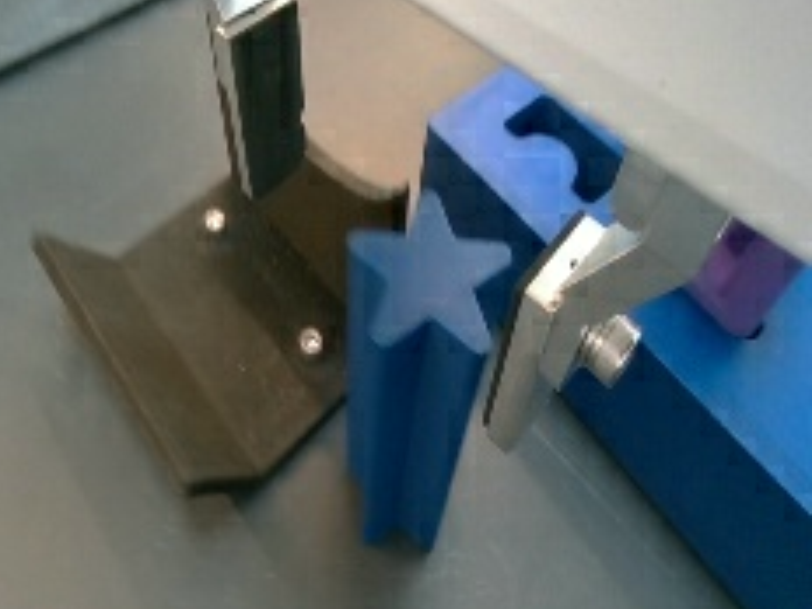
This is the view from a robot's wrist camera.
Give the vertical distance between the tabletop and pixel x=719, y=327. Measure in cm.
4.9
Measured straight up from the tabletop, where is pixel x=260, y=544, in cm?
0.0
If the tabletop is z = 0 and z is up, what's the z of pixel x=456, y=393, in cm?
8.3
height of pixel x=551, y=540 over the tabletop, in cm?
0.0
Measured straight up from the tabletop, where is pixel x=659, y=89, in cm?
16.8
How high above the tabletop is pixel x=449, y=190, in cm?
3.3
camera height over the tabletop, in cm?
20.5
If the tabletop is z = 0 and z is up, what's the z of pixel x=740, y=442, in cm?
4.9
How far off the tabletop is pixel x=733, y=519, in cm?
2.6
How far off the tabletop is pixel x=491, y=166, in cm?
4.9
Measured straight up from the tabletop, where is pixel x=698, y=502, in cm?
2.0
